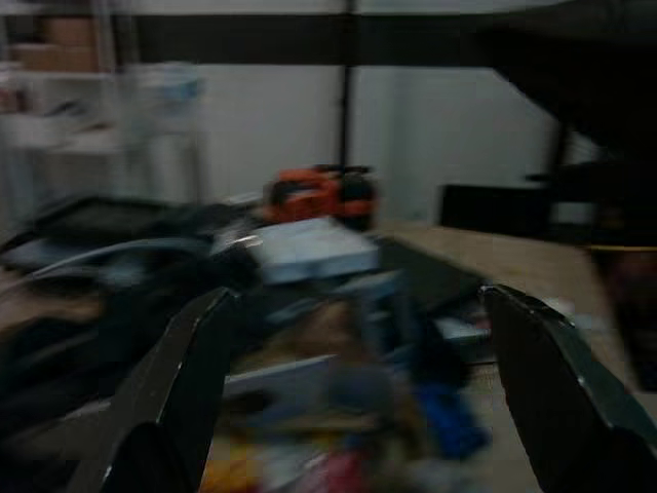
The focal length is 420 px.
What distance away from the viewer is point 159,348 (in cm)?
7.6

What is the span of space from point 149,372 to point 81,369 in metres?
0.240

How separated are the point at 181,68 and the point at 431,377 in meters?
0.495

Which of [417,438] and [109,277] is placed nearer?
[417,438]

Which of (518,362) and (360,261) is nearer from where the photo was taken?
(518,362)

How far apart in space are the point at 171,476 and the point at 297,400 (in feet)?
0.643

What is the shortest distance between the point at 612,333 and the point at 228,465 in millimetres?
413

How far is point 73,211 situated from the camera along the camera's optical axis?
50.3cm

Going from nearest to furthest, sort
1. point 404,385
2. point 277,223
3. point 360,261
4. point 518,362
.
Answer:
point 518,362 → point 404,385 → point 360,261 → point 277,223

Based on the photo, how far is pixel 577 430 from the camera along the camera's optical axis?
7.0cm

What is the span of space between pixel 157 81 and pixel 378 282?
1.396ft

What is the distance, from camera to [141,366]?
72mm

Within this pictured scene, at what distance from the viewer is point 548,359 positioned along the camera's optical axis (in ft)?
0.258

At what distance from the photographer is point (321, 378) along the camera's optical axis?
0.851 feet

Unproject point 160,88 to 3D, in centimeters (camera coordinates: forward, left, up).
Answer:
(53.8, 22.8, 20.4)

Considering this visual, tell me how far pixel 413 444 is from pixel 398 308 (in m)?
0.093

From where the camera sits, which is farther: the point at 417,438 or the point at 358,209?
the point at 358,209

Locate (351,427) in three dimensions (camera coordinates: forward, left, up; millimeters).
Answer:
(262, -11, -117)

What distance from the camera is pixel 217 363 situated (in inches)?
3.49

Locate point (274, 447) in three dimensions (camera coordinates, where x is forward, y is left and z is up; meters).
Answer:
(0.243, 0.035, -0.120)

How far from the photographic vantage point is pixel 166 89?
0.540 metres

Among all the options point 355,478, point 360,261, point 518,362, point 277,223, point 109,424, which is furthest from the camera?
point 277,223

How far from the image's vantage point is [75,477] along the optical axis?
0.056 m
